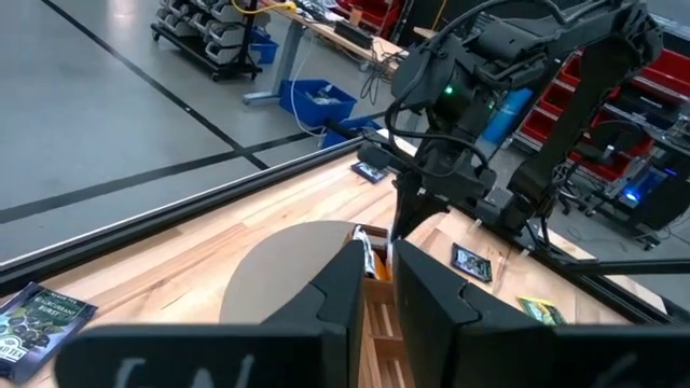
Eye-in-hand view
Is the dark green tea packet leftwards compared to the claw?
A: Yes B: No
A
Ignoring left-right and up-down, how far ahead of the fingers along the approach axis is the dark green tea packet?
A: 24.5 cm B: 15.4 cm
B
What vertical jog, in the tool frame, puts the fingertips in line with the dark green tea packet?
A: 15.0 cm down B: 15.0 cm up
A
